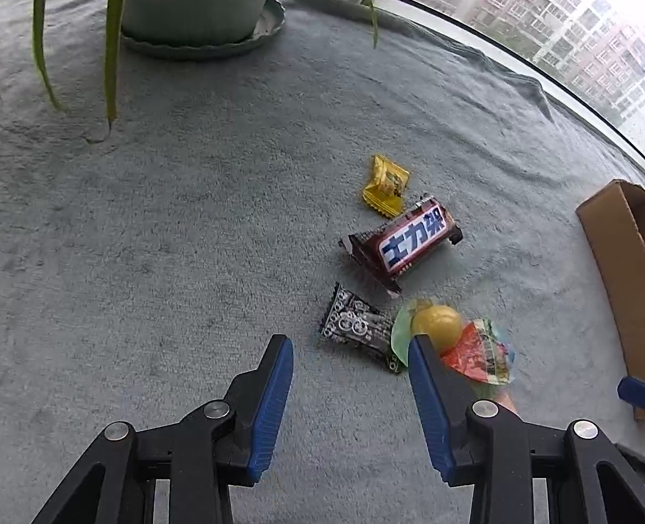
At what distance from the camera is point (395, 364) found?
170 mm

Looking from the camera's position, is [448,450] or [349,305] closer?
[448,450]

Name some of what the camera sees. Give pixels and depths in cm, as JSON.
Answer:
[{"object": "brown chocolate bar", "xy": [405, 241], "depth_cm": 18.2}, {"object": "yellow candy", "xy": [385, 180], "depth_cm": 20.9}, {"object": "yellow jelly cup", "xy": [436, 322], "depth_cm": 17.2}, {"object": "red-lidded cup", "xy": [481, 359], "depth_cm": 17.0}, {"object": "black packet", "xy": [357, 325], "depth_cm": 16.4}]

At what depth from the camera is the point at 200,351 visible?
0.477 ft

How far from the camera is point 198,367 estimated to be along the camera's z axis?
142 mm

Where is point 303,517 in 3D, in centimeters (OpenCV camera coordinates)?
(-1.1, 11.6, 12.5)

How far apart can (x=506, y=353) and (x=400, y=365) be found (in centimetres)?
6.5

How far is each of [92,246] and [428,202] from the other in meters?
0.188

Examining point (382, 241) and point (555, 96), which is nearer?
point (382, 241)

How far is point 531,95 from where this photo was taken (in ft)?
1.265

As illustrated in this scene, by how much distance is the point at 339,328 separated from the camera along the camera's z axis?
0.162 meters

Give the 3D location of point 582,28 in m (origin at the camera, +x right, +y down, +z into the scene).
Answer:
(0.393, -0.362, 0.324)

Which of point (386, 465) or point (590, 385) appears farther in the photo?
point (590, 385)

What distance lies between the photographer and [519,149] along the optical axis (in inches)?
12.24

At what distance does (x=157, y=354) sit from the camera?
13.8 centimetres

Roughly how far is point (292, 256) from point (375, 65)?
8.56 inches

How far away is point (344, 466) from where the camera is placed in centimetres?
14.2

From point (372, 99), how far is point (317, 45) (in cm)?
7.9
